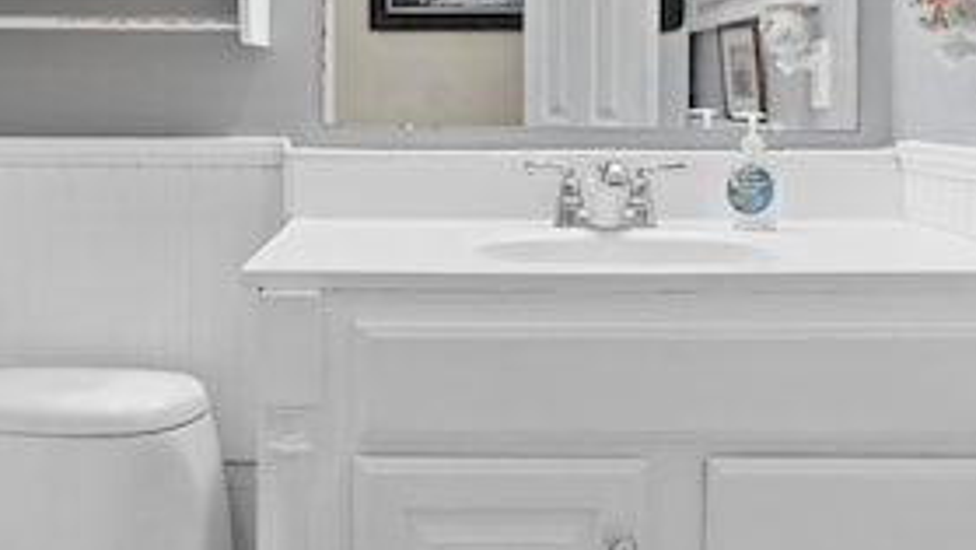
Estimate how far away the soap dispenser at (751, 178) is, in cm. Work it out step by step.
Endpoints: (753, 113), (748, 228)
Real size ≈ 16.8 cm
Size in the image = √((753 − 748)² + (228 − 113)²) = 115 px
Focal length ≈ 1230 px
Depth = focal length × real size / size in the image = 1230 × 16.8 / 115 = 179.7 cm
